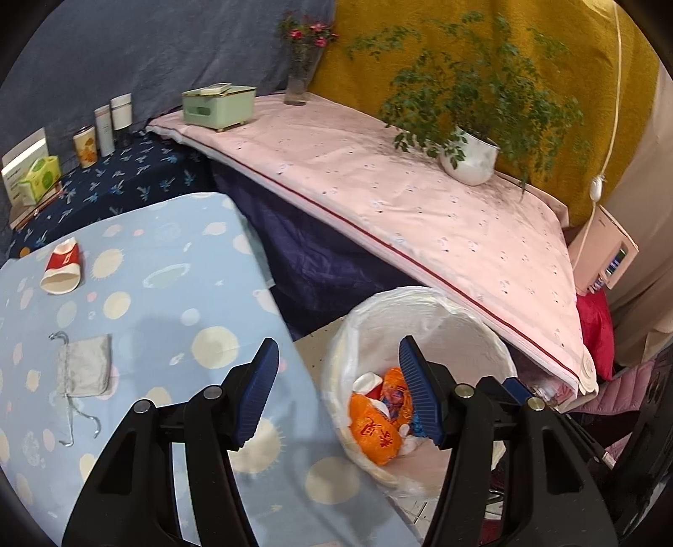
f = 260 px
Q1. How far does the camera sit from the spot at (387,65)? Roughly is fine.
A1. 73 centimeters from the camera.

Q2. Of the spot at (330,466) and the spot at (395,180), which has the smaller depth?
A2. The spot at (330,466) sits closer.

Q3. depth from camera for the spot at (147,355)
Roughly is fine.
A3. Depth: 22 centimeters.

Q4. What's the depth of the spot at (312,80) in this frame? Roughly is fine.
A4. Approximately 96 centimeters.

